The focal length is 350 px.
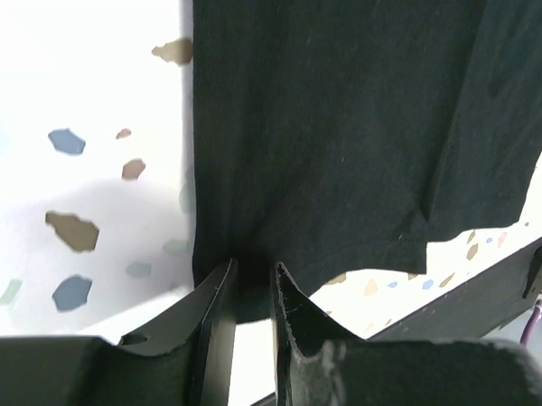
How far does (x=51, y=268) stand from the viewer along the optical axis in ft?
0.385

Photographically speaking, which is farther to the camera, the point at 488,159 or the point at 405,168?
the point at 488,159

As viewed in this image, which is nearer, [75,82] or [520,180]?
[75,82]

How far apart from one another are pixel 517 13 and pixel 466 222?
0.128 metres

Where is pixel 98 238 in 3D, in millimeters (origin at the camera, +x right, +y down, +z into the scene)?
(-60, 12, 121)

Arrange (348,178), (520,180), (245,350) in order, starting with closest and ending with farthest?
1. (348,178)
2. (245,350)
3. (520,180)

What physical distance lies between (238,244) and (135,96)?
72 millimetres

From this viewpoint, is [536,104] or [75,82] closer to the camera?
[75,82]

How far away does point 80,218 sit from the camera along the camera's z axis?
0.376ft

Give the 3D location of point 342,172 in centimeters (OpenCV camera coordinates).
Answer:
(3.3, -1.4, 16.4)

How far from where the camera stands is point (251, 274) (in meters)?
0.161

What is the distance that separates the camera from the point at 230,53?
114 mm

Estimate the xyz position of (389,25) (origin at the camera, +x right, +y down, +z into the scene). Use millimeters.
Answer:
(49, -73, 144)

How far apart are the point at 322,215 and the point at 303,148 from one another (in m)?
0.037

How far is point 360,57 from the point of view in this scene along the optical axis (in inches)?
5.65

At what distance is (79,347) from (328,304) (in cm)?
19.2

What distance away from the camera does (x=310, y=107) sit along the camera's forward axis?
0.142 m

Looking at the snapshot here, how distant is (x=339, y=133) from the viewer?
154 millimetres

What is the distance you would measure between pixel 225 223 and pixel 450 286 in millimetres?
231

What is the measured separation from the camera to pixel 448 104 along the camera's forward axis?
0.181m

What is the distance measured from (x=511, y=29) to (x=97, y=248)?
8.86 inches

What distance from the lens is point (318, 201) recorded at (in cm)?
16.4

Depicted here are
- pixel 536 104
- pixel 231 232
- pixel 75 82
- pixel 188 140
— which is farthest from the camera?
pixel 536 104
